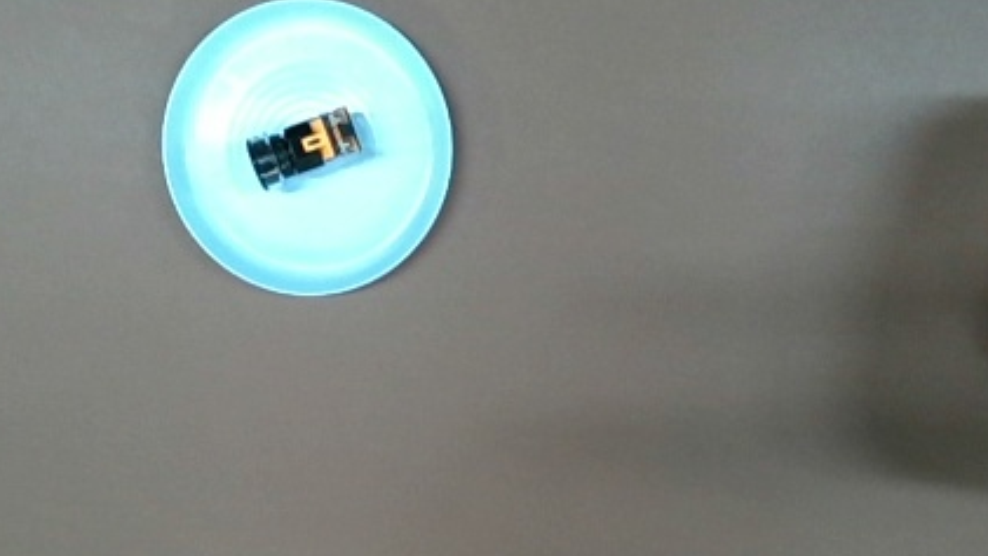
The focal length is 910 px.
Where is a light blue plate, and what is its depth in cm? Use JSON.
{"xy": [296, 57], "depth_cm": 57.4}
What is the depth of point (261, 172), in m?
0.564
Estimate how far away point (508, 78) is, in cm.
57.9
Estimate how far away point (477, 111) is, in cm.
58.4
